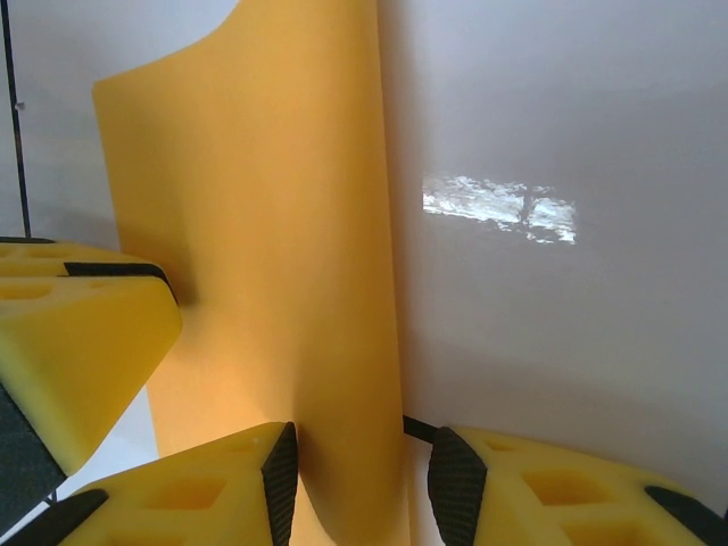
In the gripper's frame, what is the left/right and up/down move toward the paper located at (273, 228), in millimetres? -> left: 20 millimetres, up: 42 millimetres
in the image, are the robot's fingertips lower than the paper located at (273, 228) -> yes
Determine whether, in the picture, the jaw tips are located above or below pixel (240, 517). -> above
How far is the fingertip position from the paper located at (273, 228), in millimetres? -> 49 millimetres
